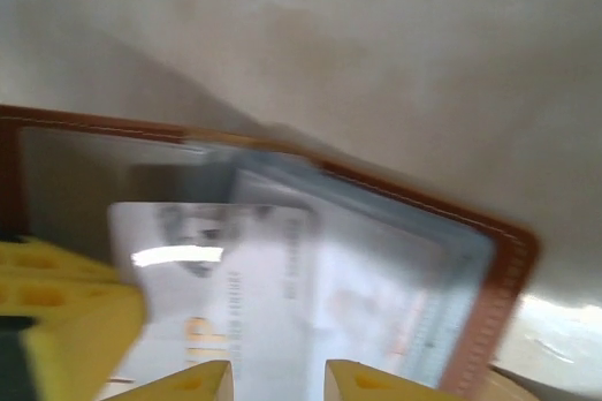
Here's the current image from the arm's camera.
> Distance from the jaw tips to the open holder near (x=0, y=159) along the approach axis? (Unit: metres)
Close to 0.055m.
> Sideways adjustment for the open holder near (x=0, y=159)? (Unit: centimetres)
About 8.1cm to the left.
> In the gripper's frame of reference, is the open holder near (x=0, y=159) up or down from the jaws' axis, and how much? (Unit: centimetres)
The gripper should go 2.9cm up.
